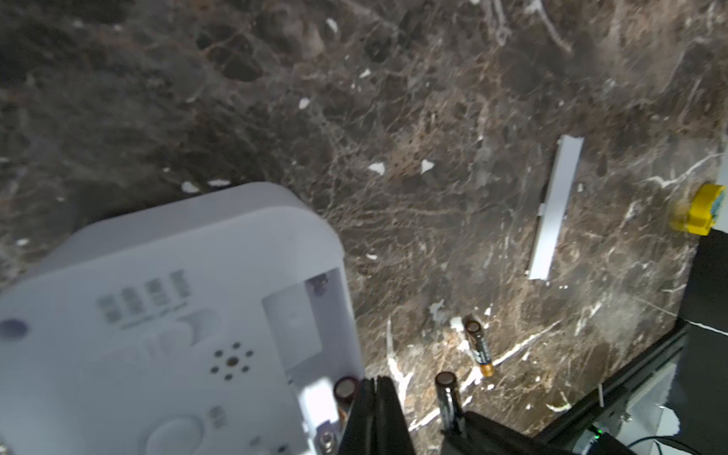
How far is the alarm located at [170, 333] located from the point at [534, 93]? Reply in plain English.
Close to 7.9 in.
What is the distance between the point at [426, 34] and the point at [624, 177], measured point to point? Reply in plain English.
My estimate is 9.1 in.
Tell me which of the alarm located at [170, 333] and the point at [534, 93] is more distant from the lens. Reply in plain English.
That would be the point at [534, 93].
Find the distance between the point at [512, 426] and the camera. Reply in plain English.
Its depth is about 9.8 in.
